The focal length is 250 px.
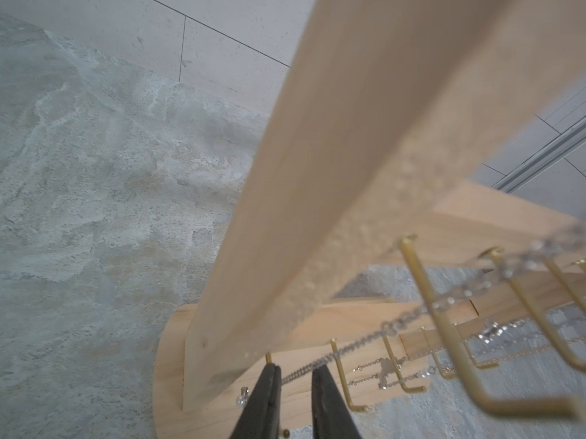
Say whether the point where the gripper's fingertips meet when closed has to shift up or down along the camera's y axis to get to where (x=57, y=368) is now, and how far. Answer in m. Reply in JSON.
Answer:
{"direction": "down", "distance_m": 0.025}

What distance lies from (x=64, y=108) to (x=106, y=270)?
0.171 meters

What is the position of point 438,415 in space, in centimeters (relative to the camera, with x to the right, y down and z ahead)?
(13.9, 17.4, 22.4)

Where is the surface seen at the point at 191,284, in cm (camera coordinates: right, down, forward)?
(-8.1, 4.9, 19.7)

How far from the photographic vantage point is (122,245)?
19.2cm

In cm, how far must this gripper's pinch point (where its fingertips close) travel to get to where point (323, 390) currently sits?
2.2

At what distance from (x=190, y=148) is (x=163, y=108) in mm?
66

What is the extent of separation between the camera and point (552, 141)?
1.848ft

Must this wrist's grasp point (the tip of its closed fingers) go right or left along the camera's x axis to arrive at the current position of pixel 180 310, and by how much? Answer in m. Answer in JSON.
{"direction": "left", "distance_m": 0.082}

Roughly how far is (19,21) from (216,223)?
30.8cm

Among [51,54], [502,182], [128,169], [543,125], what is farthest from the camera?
[502,182]

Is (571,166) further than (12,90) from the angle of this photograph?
Yes

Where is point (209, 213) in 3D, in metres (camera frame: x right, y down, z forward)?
(-0.082, -0.005, 0.243)

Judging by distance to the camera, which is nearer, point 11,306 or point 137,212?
point 11,306

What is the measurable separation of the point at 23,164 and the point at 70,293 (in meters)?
0.113

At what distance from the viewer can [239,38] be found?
358 mm

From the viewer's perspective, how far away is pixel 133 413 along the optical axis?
0.460ft

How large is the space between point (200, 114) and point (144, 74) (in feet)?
0.268

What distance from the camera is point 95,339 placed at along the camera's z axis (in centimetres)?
15.3

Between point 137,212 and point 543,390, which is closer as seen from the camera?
point 137,212

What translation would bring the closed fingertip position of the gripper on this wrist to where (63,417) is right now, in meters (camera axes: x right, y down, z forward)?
(-0.124, 0.045, 0.035)

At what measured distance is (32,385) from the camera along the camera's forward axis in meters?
0.131

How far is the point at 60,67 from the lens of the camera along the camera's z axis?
26.8 cm

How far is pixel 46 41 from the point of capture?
28.1cm

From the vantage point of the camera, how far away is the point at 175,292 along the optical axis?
18.8 centimetres

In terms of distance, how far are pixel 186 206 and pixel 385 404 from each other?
0.805ft

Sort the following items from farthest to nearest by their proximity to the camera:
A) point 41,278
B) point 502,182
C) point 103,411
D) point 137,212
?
point 502,182 > point 137,212 > point 41,278 > point 103,411
